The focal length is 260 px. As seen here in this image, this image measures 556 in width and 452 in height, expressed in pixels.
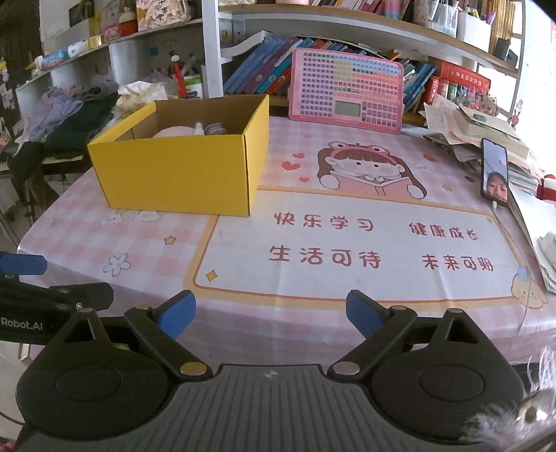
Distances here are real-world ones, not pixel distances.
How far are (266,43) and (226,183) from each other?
1.898 ft

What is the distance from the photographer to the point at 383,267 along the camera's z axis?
0.950 feet

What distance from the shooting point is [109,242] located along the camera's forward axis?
31.9 centimetres

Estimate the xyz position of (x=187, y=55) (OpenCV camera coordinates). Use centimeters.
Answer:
(-28.9, -63.6, 74.7)

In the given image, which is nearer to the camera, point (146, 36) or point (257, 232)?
point (257, 232)

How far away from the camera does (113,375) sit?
1.87 inches

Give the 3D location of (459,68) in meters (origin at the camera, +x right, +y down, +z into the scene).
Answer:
(0.611, -0.522, 0.535)

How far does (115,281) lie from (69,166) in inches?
19.96

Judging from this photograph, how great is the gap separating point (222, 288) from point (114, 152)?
0.235m

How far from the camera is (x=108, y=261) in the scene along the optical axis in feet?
0.963

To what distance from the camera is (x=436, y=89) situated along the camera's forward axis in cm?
59.1

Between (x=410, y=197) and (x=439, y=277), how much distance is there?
17.5 cm

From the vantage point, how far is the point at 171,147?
0.952 feet

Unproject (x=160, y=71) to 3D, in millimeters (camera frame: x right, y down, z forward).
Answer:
(-402, -599, 774)

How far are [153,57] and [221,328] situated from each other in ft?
3.652

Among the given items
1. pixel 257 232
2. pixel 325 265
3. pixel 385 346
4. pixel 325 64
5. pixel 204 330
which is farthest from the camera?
pixel 325 64

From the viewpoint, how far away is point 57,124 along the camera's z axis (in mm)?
543

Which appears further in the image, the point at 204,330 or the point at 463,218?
the point at 463,218

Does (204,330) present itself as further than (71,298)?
Yes

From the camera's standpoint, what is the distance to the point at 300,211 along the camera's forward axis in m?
0.366

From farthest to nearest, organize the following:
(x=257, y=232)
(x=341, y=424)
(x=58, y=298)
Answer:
(x=257, y=232), (x=58, y=298), (x=341, y=424)

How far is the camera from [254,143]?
13.53 inches

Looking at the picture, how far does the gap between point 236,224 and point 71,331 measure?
287 millimetres
